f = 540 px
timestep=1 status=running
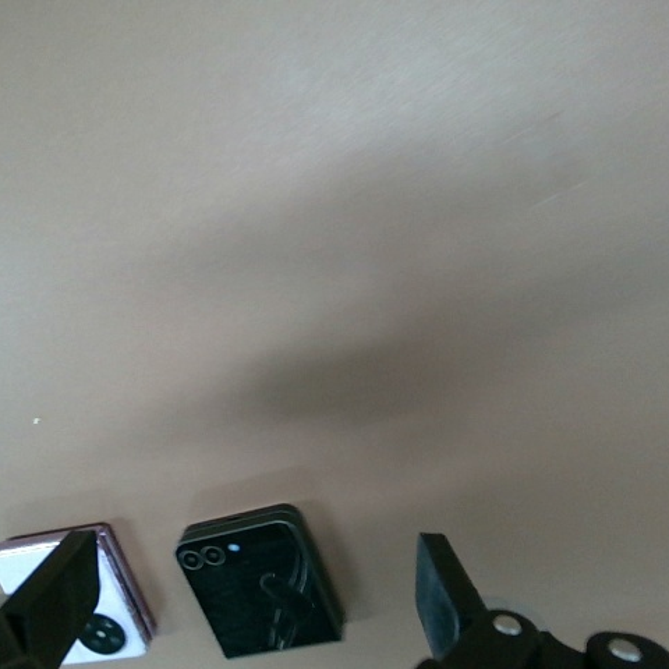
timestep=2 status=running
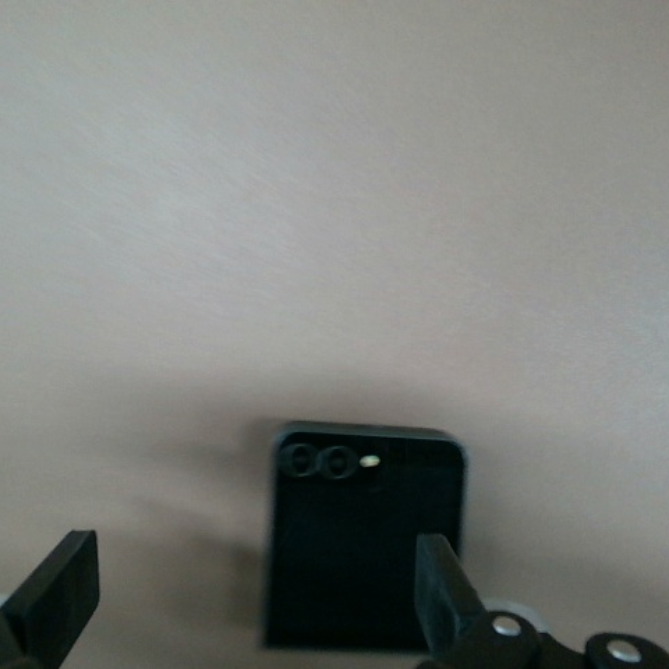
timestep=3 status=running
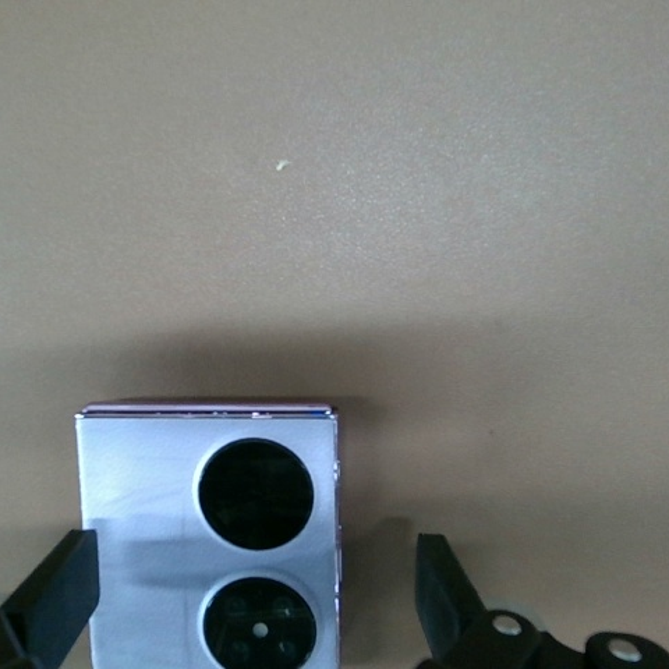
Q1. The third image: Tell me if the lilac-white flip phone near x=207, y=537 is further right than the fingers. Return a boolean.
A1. False

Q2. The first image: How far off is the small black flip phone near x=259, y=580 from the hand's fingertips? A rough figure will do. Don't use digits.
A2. Fourteen centimetres.

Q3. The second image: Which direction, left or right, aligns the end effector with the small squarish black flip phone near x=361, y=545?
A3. Right.

